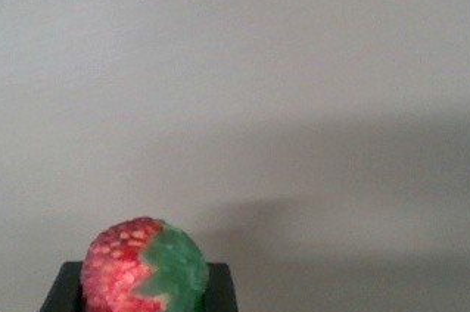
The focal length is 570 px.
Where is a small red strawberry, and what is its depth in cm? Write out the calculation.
Pixel: (145, 271)
Edge pixels: (81, 284), (205, 284)
Apparent size = 205 − 81 = 124 px
Actual size ≈ 3.0 cm
Distance = focal length × actual size / apparent size = 570 × 3.0 / 124 = 13.8 cm
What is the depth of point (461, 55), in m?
0.201
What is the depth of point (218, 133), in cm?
21.3
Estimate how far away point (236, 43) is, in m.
0.212
